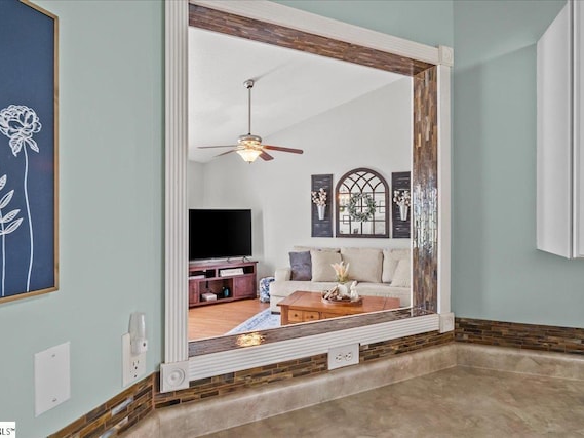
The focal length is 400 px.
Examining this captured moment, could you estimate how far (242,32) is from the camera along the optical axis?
1.20 metres

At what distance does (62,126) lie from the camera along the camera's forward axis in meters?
0.73

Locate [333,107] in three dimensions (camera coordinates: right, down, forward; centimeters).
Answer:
(64, -176, 624)

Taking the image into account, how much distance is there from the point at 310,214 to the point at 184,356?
5.42 m

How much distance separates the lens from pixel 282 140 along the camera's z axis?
6.68 metres

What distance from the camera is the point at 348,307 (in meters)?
3.76

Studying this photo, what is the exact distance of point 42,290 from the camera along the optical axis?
2.20ft

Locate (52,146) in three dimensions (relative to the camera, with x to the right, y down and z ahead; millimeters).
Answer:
(-420, -128, 701)

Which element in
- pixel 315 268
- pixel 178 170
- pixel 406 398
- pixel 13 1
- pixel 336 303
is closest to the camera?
pixel 13 1

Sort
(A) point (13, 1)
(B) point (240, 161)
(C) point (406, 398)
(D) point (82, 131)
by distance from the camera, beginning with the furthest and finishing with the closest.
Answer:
(B) point (240, 161), (C) point (406, 398), (D) point (82, 131), (A) point (13, 1)

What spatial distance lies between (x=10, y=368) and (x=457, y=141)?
57.6 inches

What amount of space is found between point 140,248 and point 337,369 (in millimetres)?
709

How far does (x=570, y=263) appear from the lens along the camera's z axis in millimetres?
1329

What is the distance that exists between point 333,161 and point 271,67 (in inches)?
98.1

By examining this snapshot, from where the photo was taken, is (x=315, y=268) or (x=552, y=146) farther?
(x=315, y=268)

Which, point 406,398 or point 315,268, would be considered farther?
point 315,268

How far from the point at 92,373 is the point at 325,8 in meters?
1.18

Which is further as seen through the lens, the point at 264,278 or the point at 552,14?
the point at 264,278

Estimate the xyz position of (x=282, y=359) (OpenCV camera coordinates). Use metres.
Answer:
(-0.03, 0.41, 1.15)

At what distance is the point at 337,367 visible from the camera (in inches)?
48.9

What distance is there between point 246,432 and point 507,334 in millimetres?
973

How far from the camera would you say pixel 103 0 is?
83cm

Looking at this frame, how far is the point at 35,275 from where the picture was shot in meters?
0.66
